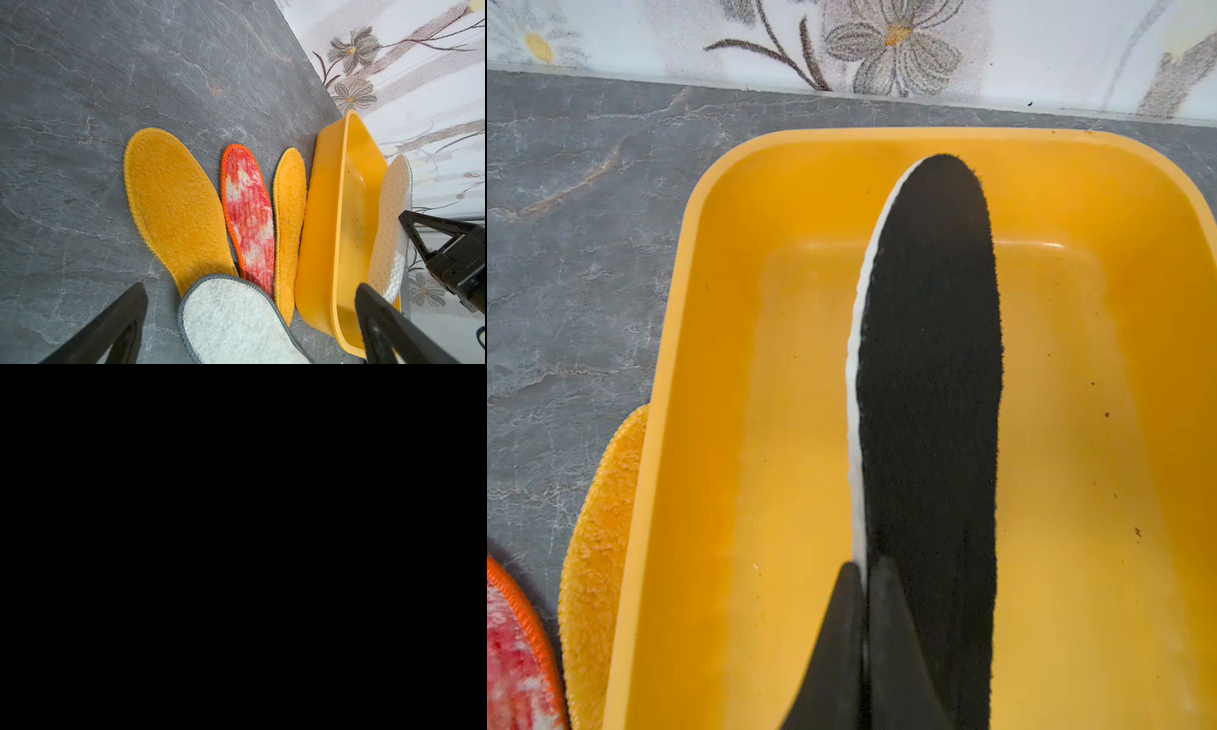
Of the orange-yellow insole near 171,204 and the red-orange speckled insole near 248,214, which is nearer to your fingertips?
The orange-yellow insole.

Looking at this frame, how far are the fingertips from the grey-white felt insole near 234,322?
About 12.3 centimeters.

